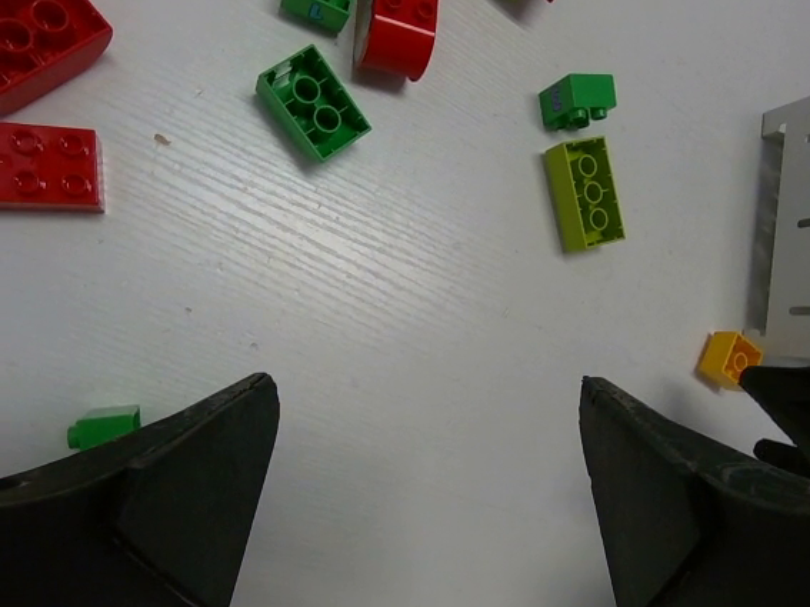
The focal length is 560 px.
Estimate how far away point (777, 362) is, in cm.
42.1
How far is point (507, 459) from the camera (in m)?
0.34
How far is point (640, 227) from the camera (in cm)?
37.8
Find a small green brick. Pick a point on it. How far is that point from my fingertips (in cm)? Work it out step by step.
Where the fingertips would meet: at (426, 388), depth ≈ 14.9 cm
Small green brick: at (579, 99), depth ≈ 31.9 cm
Forward = object depth − fingertip depth = 31.9 − 14.9 = 17.0 cm
Right of the fingertips ≈ 8.1 cm
Down from the fingertips ≈ -14.6 cm
Straight-line distance = √(forward² + right² + down²) = √(17.0² + 8.1² + (-14.6)²) = 23.8 cm
